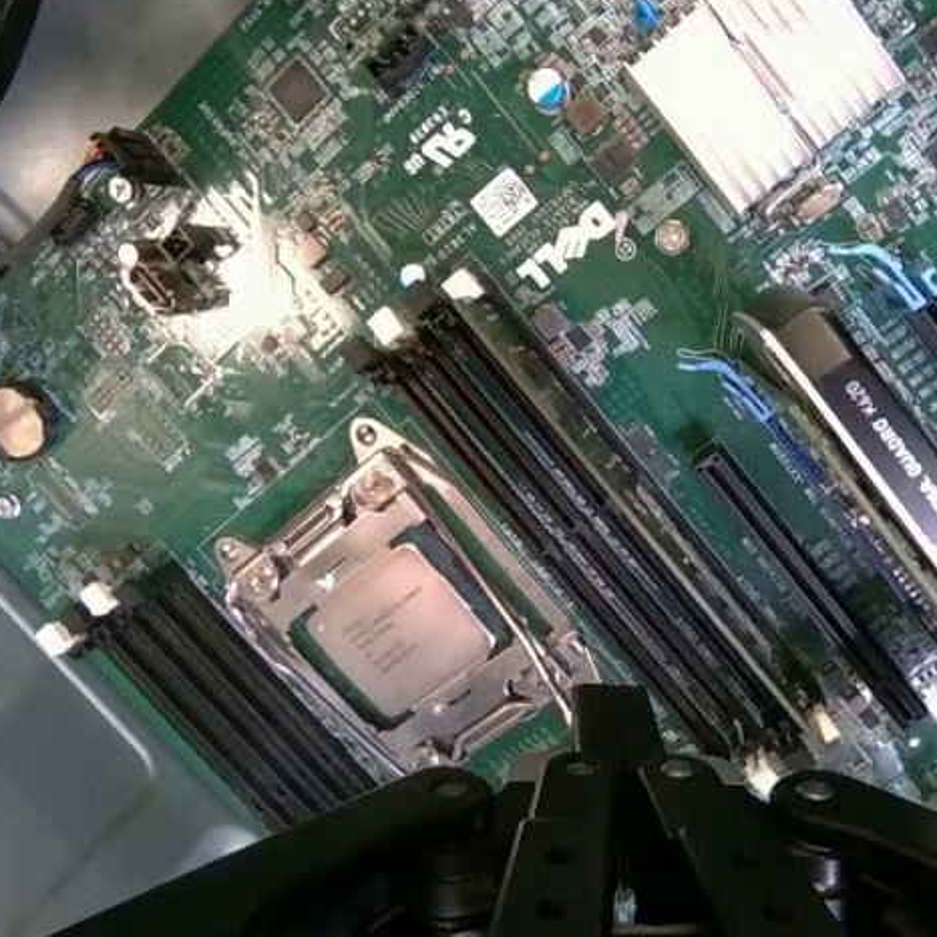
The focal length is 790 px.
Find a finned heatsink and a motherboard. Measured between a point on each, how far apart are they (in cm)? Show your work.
Finned heatsink: at (773, 67), depth ≈ 17.1 cm
Motherboard: at (704, 338), depth ≈ 19.7 cm
Gap in the image plane ≈ 5.6 cm
Depth gap = 19.7 - 17.1 = 2.6 cm
Straight-line distance = √(gap in the image plane² + depth gap²) = √(5.6² + 2.6²) = 6.2 cm
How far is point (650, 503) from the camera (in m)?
0.197
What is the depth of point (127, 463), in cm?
22.6
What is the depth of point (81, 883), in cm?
20.4
